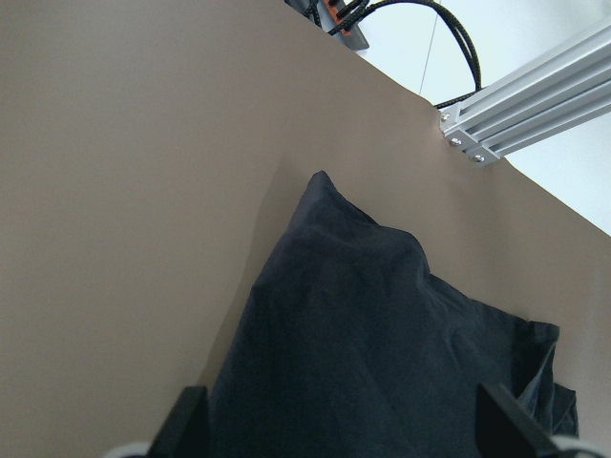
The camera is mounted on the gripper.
the point at x=408, y=136 observed depth: 382 mm
farther one between the point at x=83, y=327 and the point at x=380, y=229: The point at x=380, y=229
nearest to cam (the point at x=525, y=118|the point at x=566, y=248): The point at x=525, y=118
the point at x=385, y=187 depth (from camera): 361 mm
the point at x=382, y=148 depth (from camera): 367 mm
